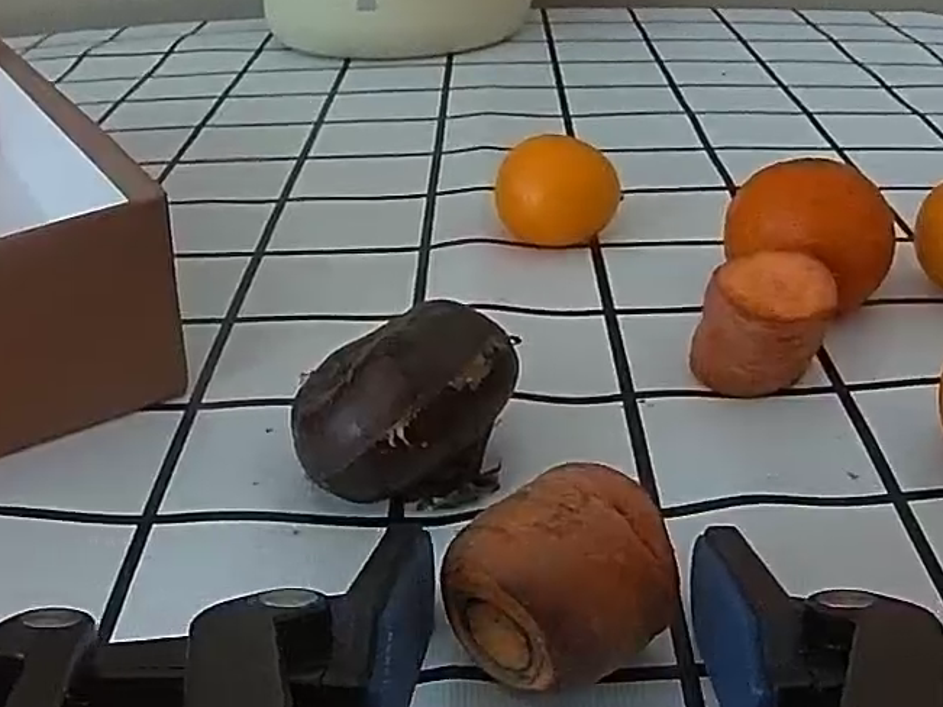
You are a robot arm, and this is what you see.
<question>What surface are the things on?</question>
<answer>A white cloth with black grid lines</answer>
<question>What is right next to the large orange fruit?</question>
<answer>An upright piece of carrot is right next to the large orange fruit.</answer>
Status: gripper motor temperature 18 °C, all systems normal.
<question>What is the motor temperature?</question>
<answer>18 °C</answer>
<question>How wide must the gripper open to fit around the dark fruit at pixel (409,402)? No need to be exact.</question>
<answer>about 35mm</answer>
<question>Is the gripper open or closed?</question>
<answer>The gripper is open.</answer>
